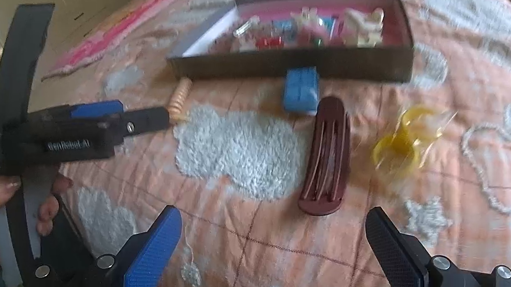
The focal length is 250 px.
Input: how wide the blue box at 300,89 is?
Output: 3.2 cm
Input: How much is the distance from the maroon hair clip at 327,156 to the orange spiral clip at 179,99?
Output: 18.2 cm
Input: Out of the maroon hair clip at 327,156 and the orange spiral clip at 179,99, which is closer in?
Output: The maroon hair clip
